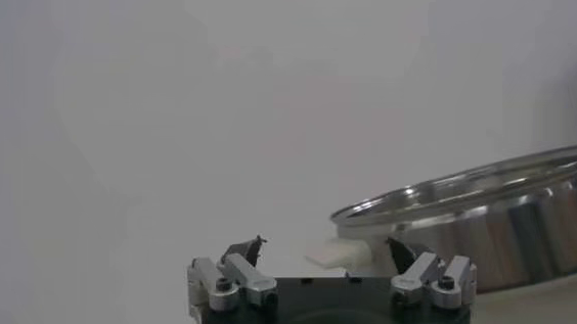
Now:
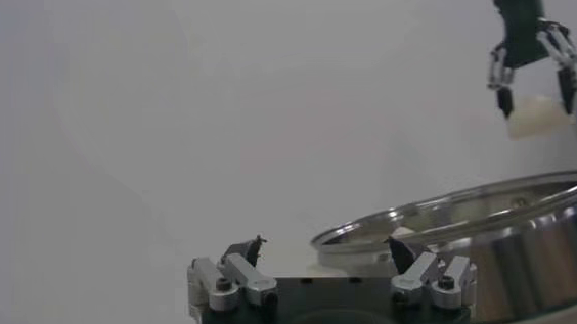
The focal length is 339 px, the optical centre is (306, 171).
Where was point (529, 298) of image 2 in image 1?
[545, 263]
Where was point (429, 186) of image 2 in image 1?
[443, 166]
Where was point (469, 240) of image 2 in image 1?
[485, 208]
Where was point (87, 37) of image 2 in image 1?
[105, 26]
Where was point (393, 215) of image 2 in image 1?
[409, 192]
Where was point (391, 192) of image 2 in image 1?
[405, 172]
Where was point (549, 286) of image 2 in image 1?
[565, 251]
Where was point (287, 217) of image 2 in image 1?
[304, 198]
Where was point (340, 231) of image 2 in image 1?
[357, 208]
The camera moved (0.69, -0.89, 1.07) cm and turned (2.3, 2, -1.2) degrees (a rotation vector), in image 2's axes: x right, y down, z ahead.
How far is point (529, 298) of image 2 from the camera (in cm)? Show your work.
In image 1: (545, 263)
Lens distortion: small
With the camera's turn undone = (545, 263) rotated by (-2.3, -2, 1.2) degrees = (528, 280)
Shift in y = 280 - 298 = -18 px
Pixels from centre = 280 - 171 = 109 px
Depth = (focal length * move down - pixels from centre * move ahead) / shift = (339 * (-0.89) - 109 * 1.07) / (-18) = (-301.71 - 116.63) / (-18) = -418.34 / (-18) = 23.2 cm
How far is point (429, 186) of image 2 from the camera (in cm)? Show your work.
In image 1: (443, 166)
Lens distortion: small
With the camera's turn undone = (443, 166) rotated by (-2.3, -2, 1.2) degrees = (429, 182)
Shift in y = 182 - 186 = -4 px, too small to triangulate
Depth by eye ≈ 74.9 cm
